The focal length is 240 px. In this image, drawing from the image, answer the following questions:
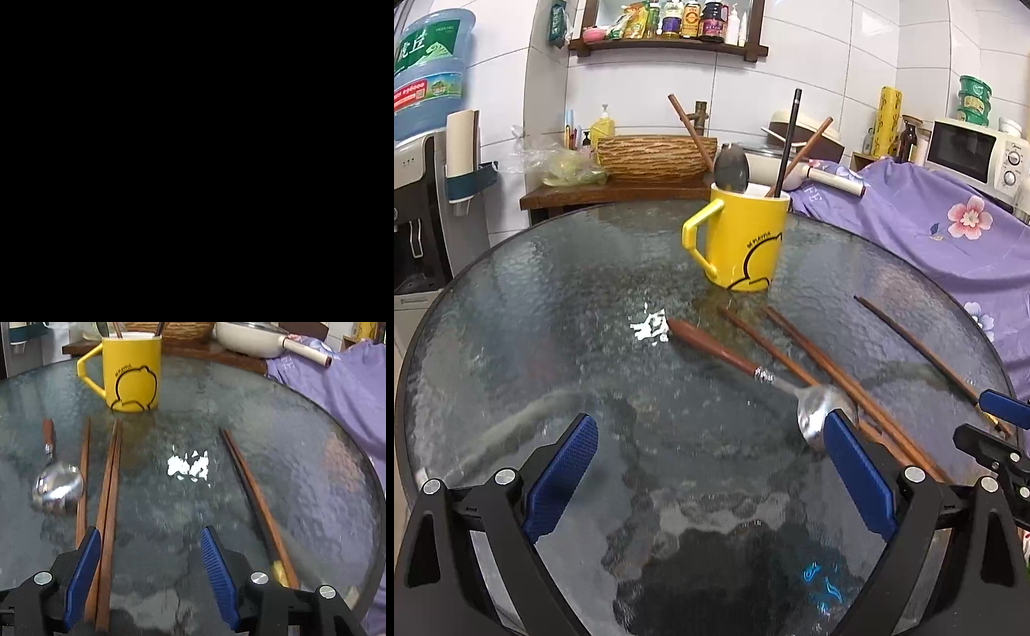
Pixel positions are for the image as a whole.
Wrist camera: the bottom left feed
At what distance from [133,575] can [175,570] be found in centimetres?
2.8

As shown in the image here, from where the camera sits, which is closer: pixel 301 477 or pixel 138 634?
pixel 138 634

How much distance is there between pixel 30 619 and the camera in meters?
0.050

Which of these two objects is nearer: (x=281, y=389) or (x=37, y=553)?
(x=37, y=553)

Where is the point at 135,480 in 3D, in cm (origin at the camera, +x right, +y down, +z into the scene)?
(-5.3, 0.2, 21.9)

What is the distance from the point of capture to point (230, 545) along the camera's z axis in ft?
0.583

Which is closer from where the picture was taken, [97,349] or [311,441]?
[97,349]

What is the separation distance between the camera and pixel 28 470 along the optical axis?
0.207 m

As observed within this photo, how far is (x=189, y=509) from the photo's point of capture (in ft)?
0.657

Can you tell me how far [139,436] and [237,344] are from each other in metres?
0.669

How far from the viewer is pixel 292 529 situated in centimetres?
19.6

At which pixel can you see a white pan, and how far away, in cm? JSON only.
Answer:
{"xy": [249, 336], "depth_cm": 70.9}

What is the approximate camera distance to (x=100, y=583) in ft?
0.443

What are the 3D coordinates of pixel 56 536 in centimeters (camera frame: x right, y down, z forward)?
(-10.1, 4.5, 15.8)

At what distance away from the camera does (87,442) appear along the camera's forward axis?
252 mm

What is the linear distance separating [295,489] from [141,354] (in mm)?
246

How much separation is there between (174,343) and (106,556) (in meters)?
0.858

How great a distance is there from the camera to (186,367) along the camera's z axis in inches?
22.23
